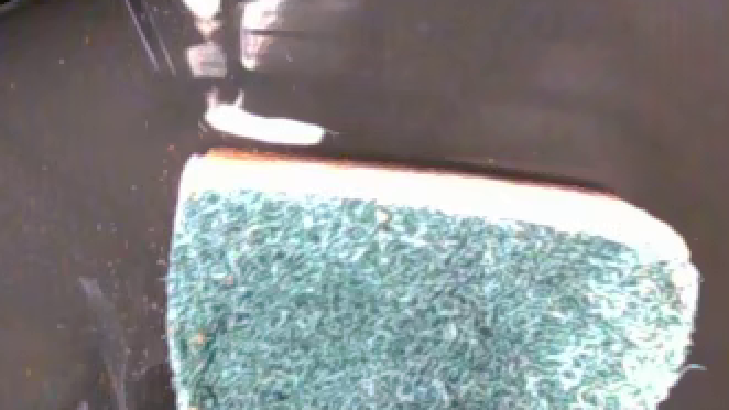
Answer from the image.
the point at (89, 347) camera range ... 10.2 cm.
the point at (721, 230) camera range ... 11.2 cm.
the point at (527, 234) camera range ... 7.4 cm.
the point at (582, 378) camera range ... 7.6 cm.
